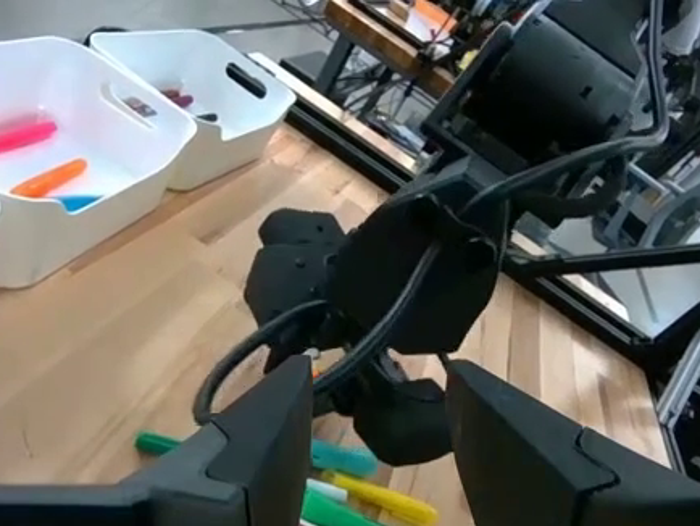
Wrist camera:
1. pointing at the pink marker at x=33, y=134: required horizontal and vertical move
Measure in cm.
27cm left / 3cm up.
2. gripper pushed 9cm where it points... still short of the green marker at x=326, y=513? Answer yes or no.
Yes.
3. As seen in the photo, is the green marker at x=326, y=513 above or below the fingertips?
Below.
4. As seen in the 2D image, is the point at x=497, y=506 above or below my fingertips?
Below.
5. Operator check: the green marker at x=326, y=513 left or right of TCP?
Left.
